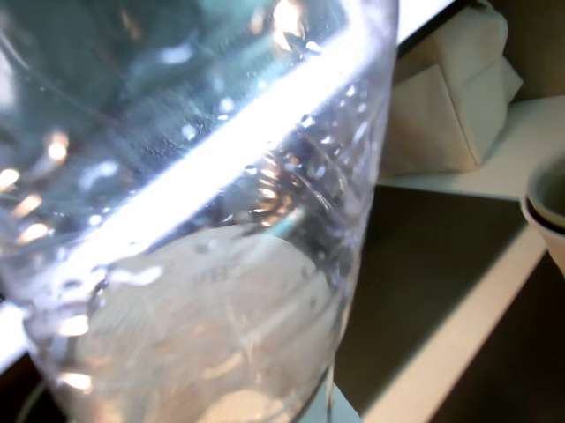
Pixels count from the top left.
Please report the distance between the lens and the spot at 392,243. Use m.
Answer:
It's 0.331 m away.
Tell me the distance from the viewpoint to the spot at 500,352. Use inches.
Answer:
Somewhere near 7.5 in.
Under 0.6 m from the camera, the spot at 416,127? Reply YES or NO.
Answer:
YES
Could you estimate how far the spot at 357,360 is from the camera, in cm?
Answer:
Close to 24.8 cm.
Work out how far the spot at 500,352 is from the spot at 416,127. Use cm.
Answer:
Estimated: 24.0 cm.
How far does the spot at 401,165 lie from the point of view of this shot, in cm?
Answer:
About 40.1 cm.
